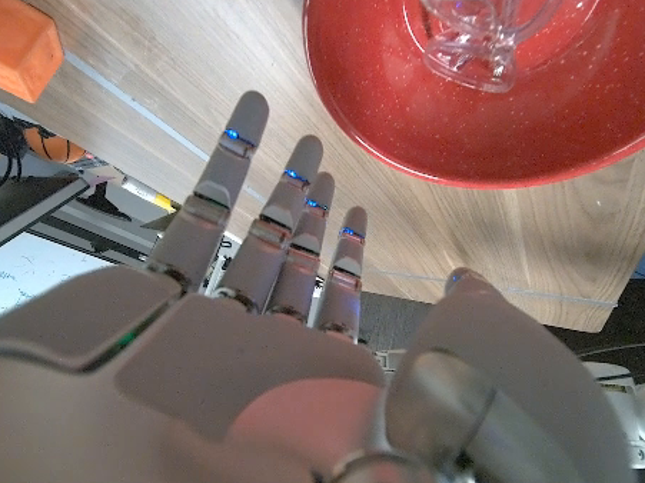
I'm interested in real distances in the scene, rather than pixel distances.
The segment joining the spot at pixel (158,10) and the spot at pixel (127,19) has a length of 3.6 cm.
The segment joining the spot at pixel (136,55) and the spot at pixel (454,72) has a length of 26.5 cm.
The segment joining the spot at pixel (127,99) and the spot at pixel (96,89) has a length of 3.5 cm.
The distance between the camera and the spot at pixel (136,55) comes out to 28.6 cm.
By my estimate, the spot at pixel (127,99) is 36.1 cm from the camera.
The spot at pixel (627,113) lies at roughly 13.9 cm from the camera.
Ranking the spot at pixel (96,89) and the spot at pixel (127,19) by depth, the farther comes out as the spot at pixel (96,89).
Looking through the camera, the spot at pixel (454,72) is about 19.2 cm away.
